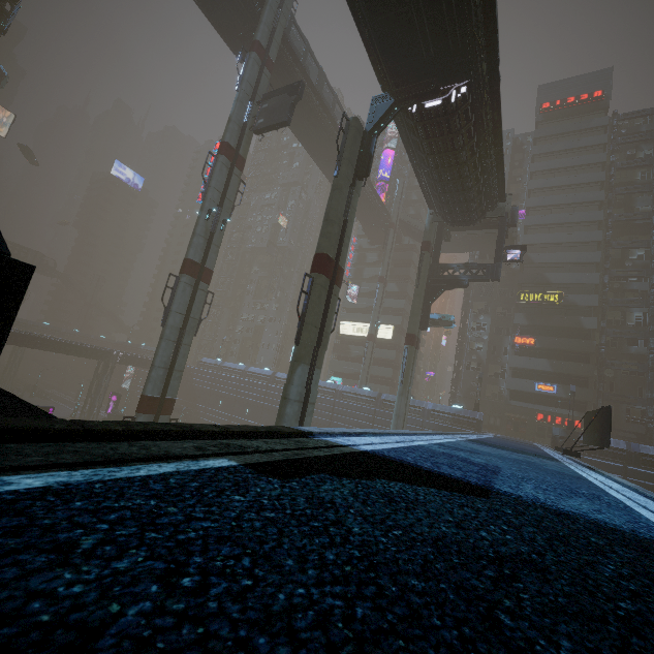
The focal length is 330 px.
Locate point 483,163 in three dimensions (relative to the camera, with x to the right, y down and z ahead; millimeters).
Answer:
(10220, -10691, 21712)

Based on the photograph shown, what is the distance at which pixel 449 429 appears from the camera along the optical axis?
37.2 m

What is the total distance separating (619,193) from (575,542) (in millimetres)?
60408

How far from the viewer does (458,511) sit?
2155mm

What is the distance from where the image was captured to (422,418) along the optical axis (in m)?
39.3

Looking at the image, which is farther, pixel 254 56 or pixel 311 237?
pixel 311 237

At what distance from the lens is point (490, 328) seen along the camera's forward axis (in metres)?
49.4

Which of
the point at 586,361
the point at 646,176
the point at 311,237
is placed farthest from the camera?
the point at 311,237

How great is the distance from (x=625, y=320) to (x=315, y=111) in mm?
45841

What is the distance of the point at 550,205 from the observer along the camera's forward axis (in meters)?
47.6

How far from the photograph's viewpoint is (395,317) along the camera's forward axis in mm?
56587

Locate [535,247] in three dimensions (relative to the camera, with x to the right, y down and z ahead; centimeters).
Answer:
(2975, -1133, 4723)

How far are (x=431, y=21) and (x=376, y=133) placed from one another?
483 cm

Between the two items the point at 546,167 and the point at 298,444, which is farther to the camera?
the point at 546,167

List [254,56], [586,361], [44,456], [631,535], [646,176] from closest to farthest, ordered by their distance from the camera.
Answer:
[44,456] → [631,535] → [254,56] → [586,361] → [646,176]

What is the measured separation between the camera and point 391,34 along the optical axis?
50.3ft

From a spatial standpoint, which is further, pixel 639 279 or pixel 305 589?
pixel 639 279

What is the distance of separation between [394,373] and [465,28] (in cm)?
4571

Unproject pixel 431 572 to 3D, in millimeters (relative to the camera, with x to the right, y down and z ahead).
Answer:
(392, 926, 1243)

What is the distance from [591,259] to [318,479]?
2151 inches

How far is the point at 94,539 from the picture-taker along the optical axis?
3.25ft

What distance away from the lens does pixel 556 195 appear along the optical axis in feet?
156

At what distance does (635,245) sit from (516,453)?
48919 millimetres
